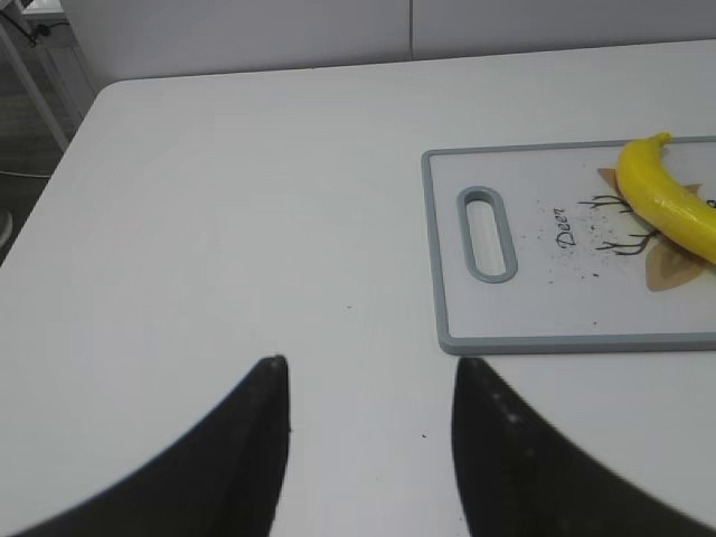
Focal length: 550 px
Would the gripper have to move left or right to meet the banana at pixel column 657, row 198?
Right, I think.
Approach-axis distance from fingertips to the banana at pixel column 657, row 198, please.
Roughly 32.4 centimeters ahead of the tips.
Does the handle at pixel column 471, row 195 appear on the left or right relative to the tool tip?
Easy: right.
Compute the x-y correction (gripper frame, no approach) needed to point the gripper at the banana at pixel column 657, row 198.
You'd move 22.9 centimeters right and 4.1 centimeters down.
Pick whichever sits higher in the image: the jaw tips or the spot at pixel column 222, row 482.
In the image, the jaw tips appear higher than the spot at pixel column 222, row 482.
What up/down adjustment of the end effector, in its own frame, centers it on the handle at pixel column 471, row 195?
The gripper should go 5.4 centimeters down.
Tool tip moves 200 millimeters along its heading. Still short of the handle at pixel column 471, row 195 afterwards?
yes
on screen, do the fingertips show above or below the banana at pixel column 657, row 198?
In the frame, the fingertips are below the banana at pixel column 657, row 198.
